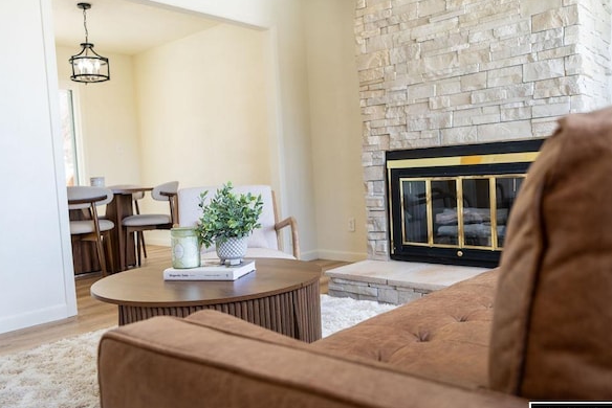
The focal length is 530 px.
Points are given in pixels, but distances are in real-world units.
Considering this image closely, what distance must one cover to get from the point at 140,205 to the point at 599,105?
5953 millimetres

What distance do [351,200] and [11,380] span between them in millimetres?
3154

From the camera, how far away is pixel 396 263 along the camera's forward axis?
12.5 feet

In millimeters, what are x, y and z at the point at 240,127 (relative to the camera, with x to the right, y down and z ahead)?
(-713, -839, 5812)

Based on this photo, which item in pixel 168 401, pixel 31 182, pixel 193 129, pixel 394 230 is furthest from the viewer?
pixel 193 129

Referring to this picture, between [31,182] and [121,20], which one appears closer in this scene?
[31,182]

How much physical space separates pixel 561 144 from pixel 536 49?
2934mm

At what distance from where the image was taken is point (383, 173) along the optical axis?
3.92 metres

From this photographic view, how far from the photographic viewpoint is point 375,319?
1.34m

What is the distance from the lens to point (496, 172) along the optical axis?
3325 mm

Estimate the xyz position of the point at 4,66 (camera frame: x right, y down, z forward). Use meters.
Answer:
(-1.77, -0.81, 3.14)

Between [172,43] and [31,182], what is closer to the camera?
[31,182]

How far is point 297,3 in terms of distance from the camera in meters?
4.99

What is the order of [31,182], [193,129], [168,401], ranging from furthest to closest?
[193,129]
[31,182]
[168,401]

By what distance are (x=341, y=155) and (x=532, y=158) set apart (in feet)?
6.52

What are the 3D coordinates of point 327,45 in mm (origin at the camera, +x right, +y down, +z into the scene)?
(198, -1459, 4896)

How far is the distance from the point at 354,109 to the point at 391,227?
1335 mm

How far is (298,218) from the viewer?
4973 millimetres

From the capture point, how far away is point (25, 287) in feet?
10.6

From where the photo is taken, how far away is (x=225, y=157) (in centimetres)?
604

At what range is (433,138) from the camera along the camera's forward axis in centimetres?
361

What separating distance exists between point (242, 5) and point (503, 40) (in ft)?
7.34

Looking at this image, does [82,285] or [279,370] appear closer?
[279,370]
